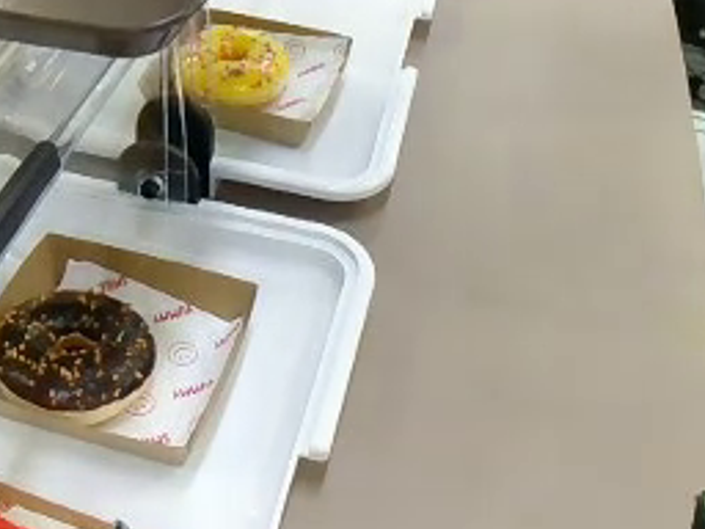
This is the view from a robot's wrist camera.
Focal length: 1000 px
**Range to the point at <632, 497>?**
0.558 metres

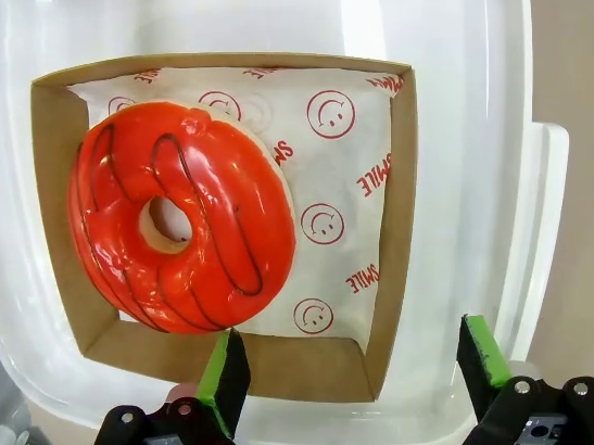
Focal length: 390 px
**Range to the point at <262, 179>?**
0.126 metres

